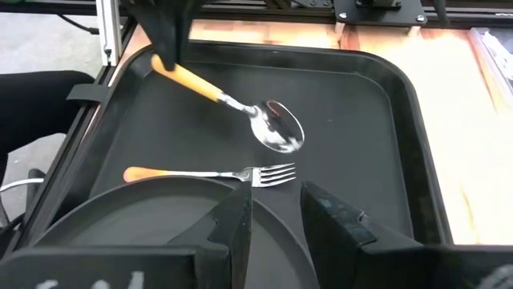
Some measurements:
Which side of the round black plate at (x=138, y=215) do I nudge, left or right, so it ends up farther from the middle of the image?
right

To look directly at the round black plate at (x=138, y=215), should a person sharing the camera's viewpoint turn left or right?
left

